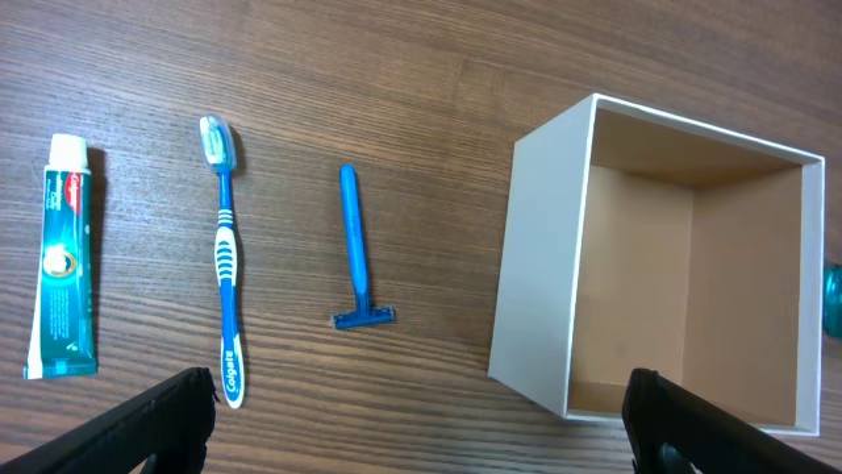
### If the gripper moves right, does it get farther from the blue razor at (351, 250)? Return a boolean.
True

### Which object has the larger distance to the gripper's fingertips, the toothpaste tube at (65, 257) or the blue-and-white toothbrush at (226, 257)?
toothpaste tube

